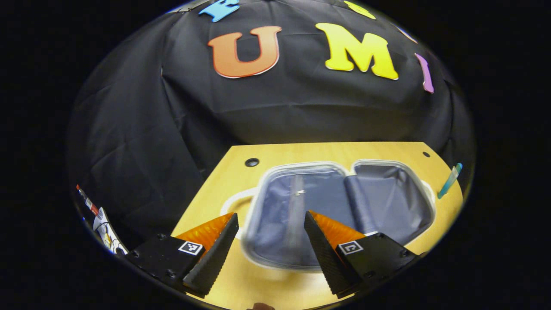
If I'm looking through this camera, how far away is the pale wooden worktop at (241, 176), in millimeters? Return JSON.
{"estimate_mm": 427}

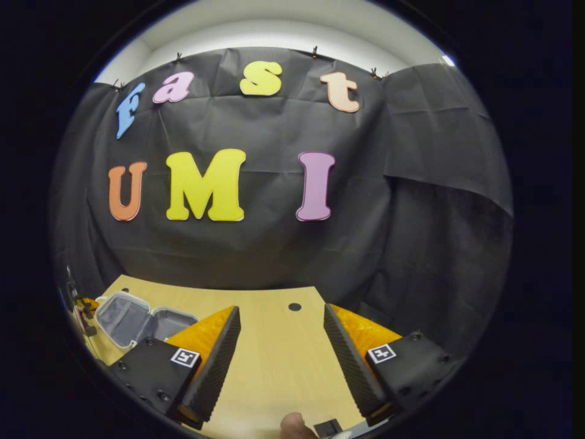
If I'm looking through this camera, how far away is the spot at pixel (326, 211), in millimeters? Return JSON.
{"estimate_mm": 775}

